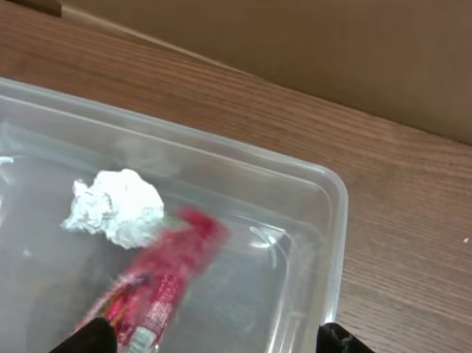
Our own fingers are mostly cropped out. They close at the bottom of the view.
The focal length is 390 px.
Measure how far the red snack wrapper is from the gripper's fingertips.
(a) 5.5 cm (b) 10.6 cm (c) 20.2 cm (d) 2.9 cm
Answer:
c
